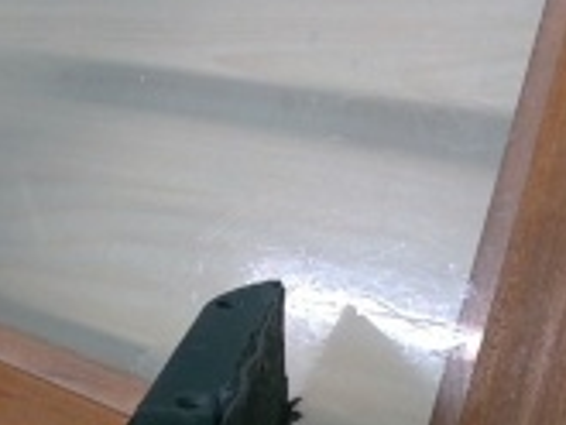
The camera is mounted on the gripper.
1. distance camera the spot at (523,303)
It's roughly 8.6 cm from the lens.
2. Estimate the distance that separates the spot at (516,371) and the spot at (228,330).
~3.5 cm
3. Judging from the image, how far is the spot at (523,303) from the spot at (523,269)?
It's about 0.4 cm.
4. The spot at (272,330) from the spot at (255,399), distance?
~1.5 cm
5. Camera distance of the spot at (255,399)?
Roughly 8.1 cm.
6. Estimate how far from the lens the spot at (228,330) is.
Roughly 8.9 cm.
